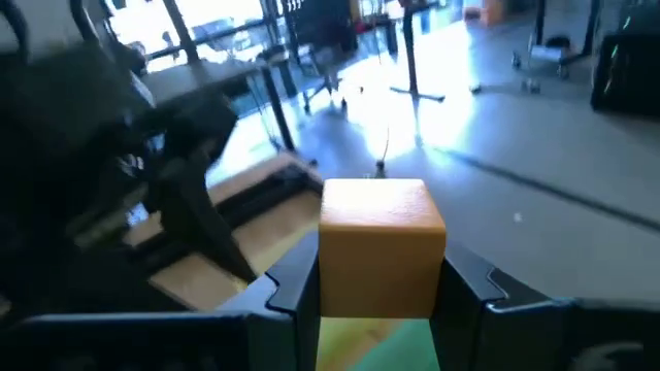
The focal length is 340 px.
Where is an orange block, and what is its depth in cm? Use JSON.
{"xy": [382, 228], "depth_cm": 7.9}
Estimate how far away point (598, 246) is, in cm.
137.6
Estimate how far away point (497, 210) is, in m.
1.676
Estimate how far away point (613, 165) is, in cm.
177.9
